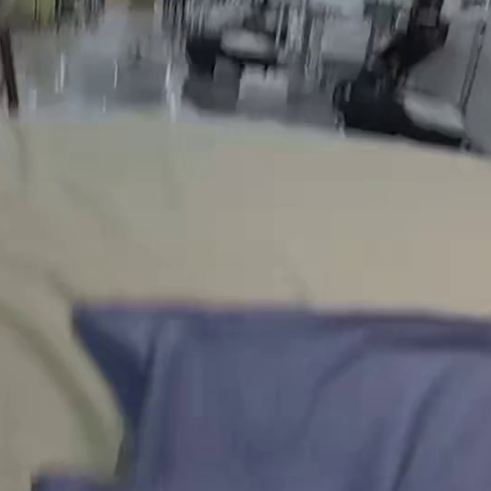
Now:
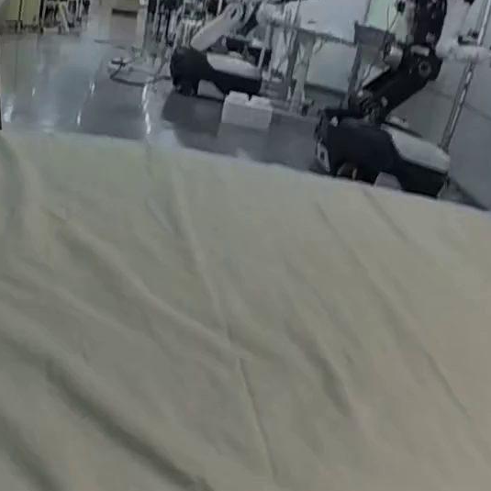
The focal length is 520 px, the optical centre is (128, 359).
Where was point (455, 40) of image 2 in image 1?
[459, 4]
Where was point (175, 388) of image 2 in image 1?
[164, 295]
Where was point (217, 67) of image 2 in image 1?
[231, 46]
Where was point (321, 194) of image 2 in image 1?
[317, 148]
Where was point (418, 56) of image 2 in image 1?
[424, 22]
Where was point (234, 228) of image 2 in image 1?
[229, 176]
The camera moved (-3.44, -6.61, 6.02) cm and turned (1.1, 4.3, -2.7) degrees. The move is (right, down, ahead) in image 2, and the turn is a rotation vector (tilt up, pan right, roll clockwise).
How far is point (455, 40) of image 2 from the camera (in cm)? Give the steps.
In image 1: (459, 4)
Lens distortion: too large to triangulate
Depth: about 187.4 cm
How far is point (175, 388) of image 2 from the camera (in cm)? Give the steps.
In image 1: (164, 295)
Lens distortion: small
With the camera's turn undone = (164, 295) rotated by (-1.1, -4.3, 2.7) degrees = (128, 306)
Parallax in y = 306 - 388 = -82 px
Pixels from centre = 306 - 359 = -53 px
Depth = (focal length * move down - pixels from centre * move ahead) / parallax = (520 * (-6.61) - (-53) * 6.02) / (-82) = (-3437.2 - (-319.06)) / (-82) = -3118.14 / (-82) = 38.0 cm
